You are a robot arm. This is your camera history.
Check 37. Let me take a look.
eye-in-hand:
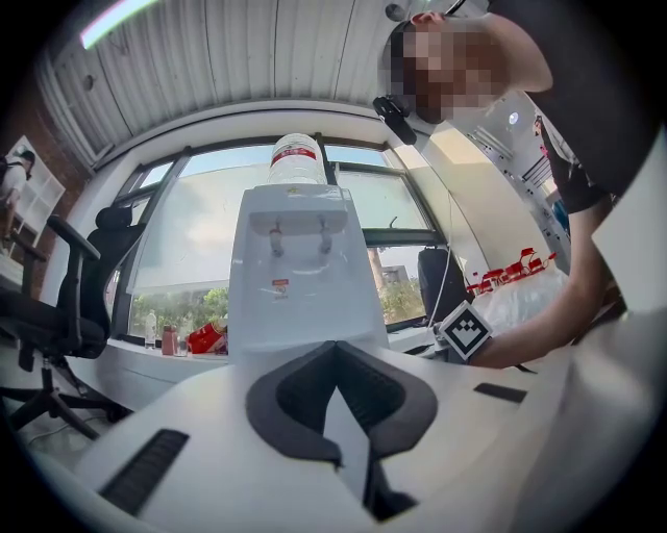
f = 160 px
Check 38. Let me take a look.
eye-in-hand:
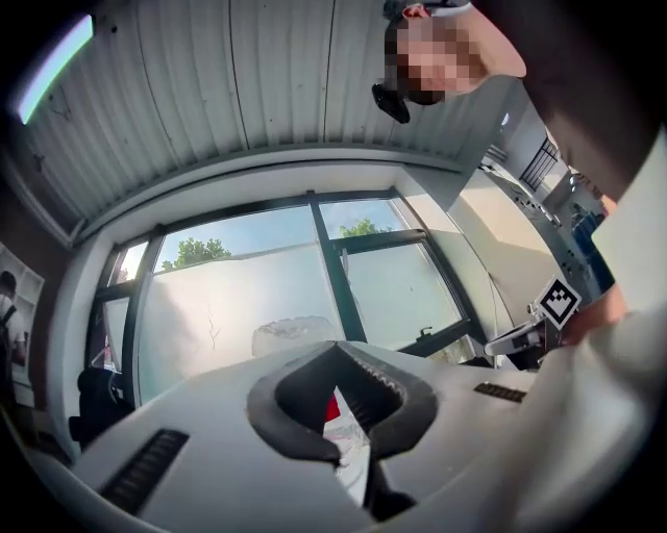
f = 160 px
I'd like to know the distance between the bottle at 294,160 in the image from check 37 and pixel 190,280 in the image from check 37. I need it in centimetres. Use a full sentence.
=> From the bottle at 294,160 in the image from check 37 to pixel 190,280 in the image from check 37 it is 98.5 centimeters.
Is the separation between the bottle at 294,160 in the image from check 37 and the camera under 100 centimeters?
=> Yes.
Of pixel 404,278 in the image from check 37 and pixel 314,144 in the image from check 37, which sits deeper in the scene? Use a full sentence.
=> Seen from the camera, of pixel 404,278 in the image from check 37 and pixel 314,144 in the image from check 37 the further one is pixel 404,278 in the image from check 37.
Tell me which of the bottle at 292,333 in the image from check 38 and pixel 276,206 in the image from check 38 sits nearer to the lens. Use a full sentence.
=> Of the bottle at 292,333 in the image from check 38 and pixel 276,206 in the image from check 38, nearest the camera position is the bottle at 292,333 in the image from check 38.
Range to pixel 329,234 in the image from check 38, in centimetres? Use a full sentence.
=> From the look of it, pixel 329,234 in the image from check 38 is 126.7 centimeters from the camera.
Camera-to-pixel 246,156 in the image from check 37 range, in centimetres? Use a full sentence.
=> From where the picture was taken, pixel 246,156 in the image from check 37 is about 136.4 centimeters away.
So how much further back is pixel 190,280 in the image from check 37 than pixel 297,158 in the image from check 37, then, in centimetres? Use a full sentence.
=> Subtracting the depth of pixel 297,158 in the image from check 37 from that of pixel 190,280 in the image from check 37 gives 31.4 centimeters.
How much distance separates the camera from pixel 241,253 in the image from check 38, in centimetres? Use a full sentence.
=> Seen from the camera, pixel 241,253 in the image from check 38 lies at a depth of 111.9 centimeters.
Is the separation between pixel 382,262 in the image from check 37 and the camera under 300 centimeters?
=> Yes.
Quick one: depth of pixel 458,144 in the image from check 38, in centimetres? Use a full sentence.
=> Pixel 458,144 in the image from check 38 lies at roughly 148.7 centimeters from the camera.
